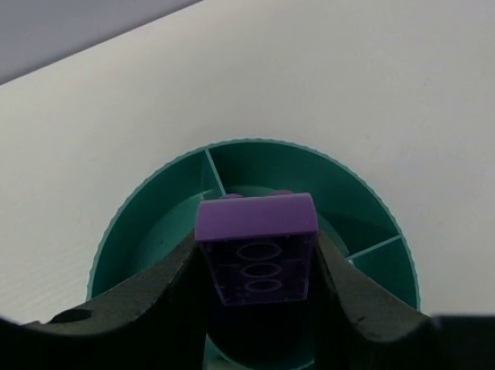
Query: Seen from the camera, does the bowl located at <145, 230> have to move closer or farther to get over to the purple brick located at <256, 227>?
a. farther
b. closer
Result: b.
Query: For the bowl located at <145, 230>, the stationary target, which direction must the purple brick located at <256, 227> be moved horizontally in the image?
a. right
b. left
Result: b.
